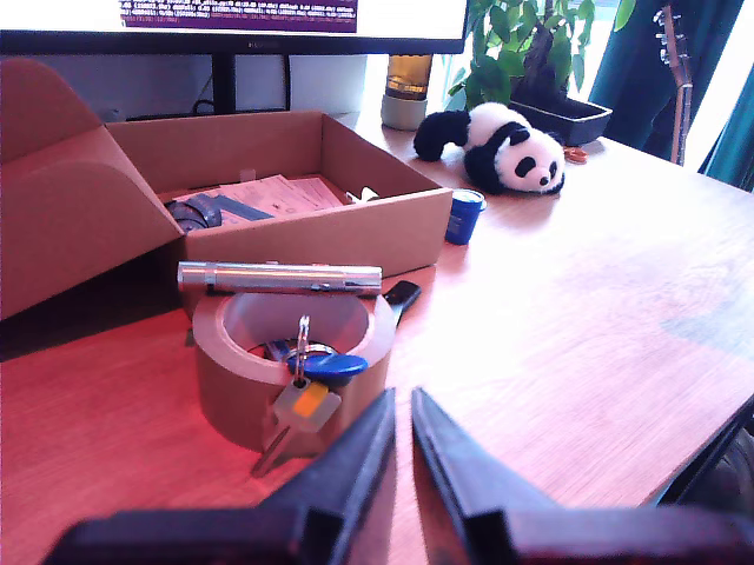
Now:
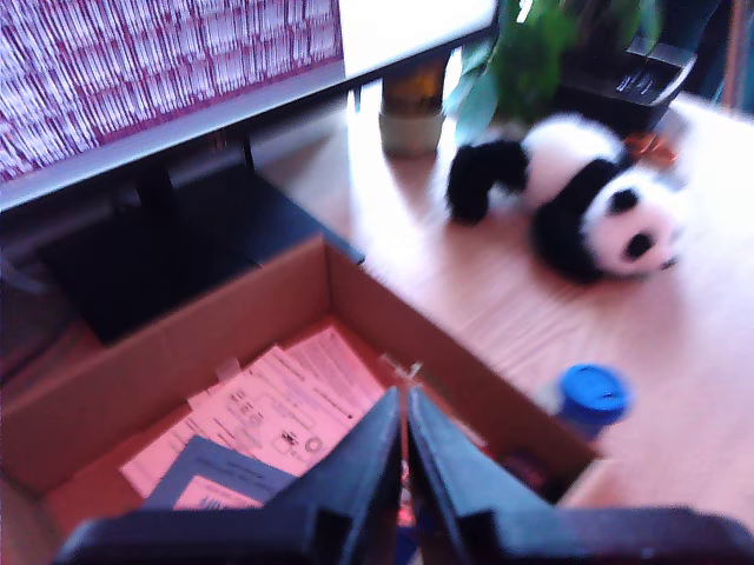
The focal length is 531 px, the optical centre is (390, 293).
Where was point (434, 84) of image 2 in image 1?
[421, 79]
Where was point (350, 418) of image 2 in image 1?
[316, 206]
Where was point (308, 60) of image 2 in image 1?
[334, 14]
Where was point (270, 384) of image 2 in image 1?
[271, 187]
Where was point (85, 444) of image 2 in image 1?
[158, 176]
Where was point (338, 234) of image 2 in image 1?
hidden
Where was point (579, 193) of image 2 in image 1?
[497, 139]
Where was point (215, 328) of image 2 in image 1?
[247, 137]
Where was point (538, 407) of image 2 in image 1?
[421, 176]
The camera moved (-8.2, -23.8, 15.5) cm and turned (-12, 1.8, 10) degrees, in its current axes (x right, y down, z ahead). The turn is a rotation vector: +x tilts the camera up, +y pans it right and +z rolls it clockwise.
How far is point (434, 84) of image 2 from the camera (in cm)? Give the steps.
Same point in image 1: (421, 79)
Lens distortion: small
Without the rotation = (421, 79) rotated by (12, -1.8, -10) degrees = (354, -65)
Disparity in y = -65 − 84 = -149 px
Pixels from centre = -65 − 293 = -358 px
Depth = (focal length × move down − pixels from centre × move ahead) / disparity = (531 × (-23.8) − (-358) × 15.5) / (-149) = (-12637.8 − (-5549)) / (-149) = -7088.8 / (-149) = 47.6 cm
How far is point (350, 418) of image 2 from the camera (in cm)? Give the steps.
Same point in image 1: (316, 206)
Lens distortion: small
Without the rotation = (316, 206) rotated by (12, -1.8, -10) degrees = (269, 103)
Disparity in y = 103 − 418 = -315 px
Pixels from centre = 103 − 293 = -190 px
Depth = (focal length × move down − pixels from centre × move ahead) / disparity = (531 × (-23.8) − (-190) × 15.5) / (-315) = (-12637.8 − (-2945)) / (-315) = -9692.8 / (-315) = 30.8 cm
